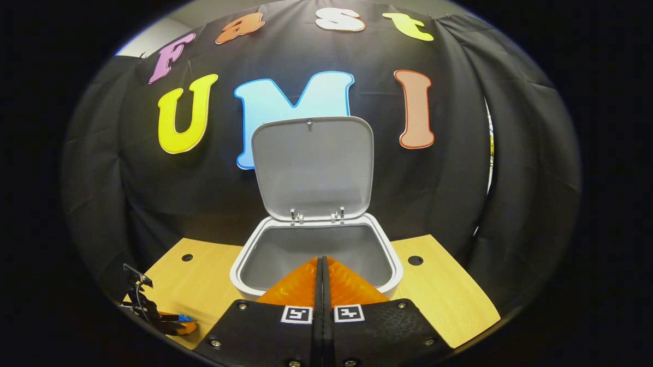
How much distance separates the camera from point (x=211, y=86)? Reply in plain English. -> Approximately 377 mm.
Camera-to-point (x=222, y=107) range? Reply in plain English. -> Approximately 400 mm.
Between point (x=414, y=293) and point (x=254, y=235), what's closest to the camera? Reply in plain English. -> Point (x=254, y=235) sits closer.
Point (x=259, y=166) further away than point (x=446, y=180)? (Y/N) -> N
